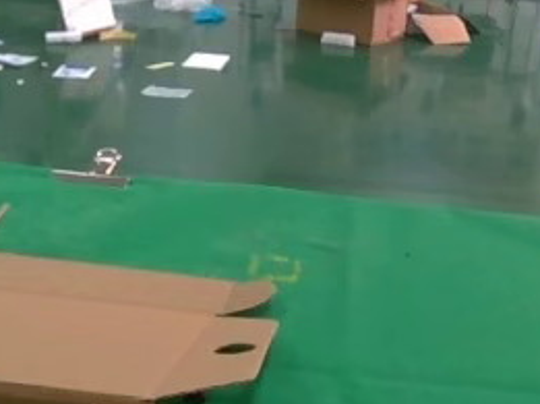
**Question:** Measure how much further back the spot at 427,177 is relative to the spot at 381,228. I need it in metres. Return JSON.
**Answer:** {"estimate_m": 2.07}

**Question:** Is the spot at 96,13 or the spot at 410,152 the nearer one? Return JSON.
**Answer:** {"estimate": "spot at 410,152"}

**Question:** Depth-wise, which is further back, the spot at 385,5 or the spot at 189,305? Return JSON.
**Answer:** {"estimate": "spot at 385,5"}

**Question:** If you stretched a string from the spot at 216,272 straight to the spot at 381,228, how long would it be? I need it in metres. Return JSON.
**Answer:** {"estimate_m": 0.16}

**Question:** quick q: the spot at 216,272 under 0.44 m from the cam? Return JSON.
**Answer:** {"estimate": false}

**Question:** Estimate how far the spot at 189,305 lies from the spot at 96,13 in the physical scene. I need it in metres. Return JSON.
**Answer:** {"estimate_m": 3.59}

